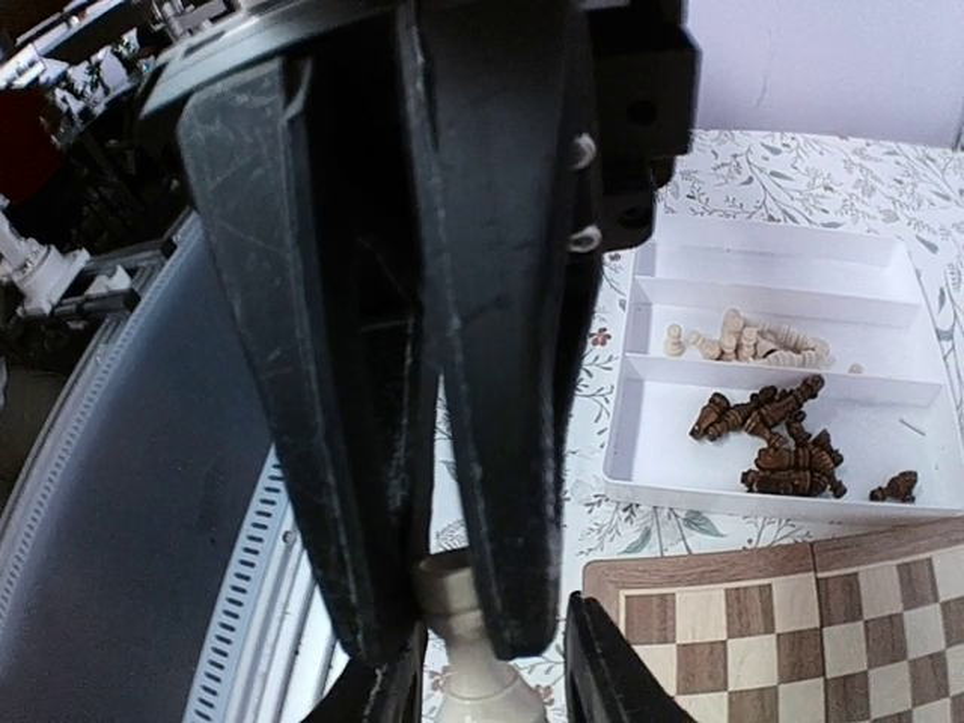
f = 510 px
The white two-compartment tray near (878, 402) sits 37.3 centimetres from the gripper's fingertips.
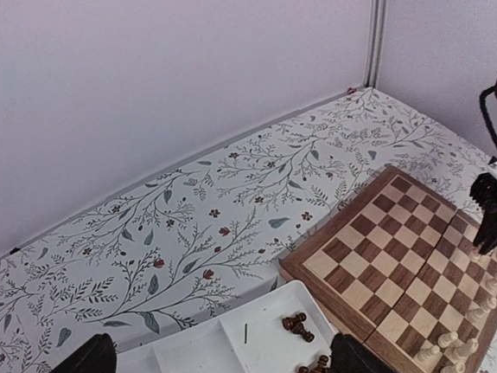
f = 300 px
The white two-compartment tray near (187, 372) sits 24.7 centimetres from the gripper's fingertips.
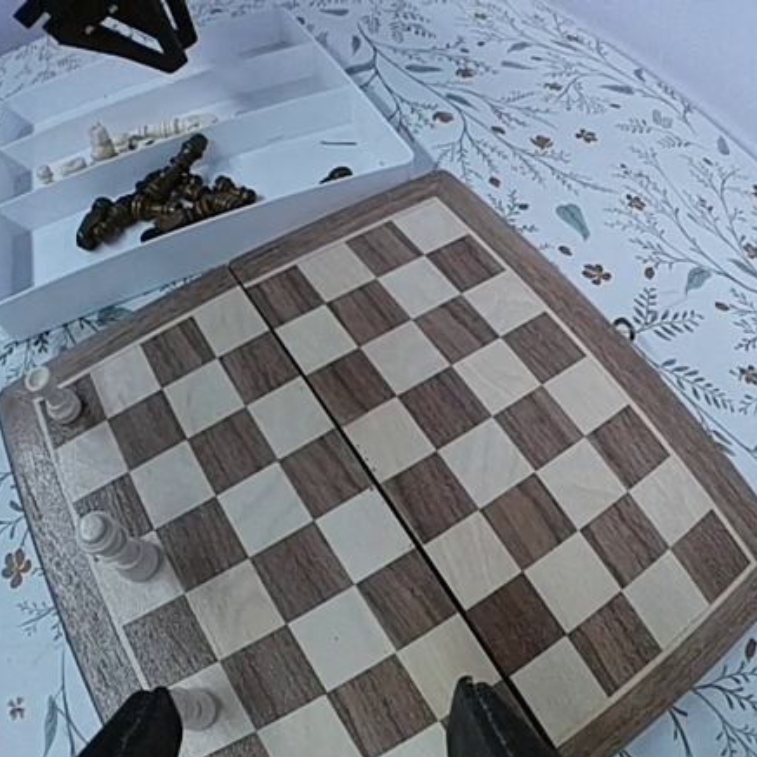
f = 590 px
The white two-compartment tray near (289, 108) sits 37.4 centimetres from the gripper's fingertips.
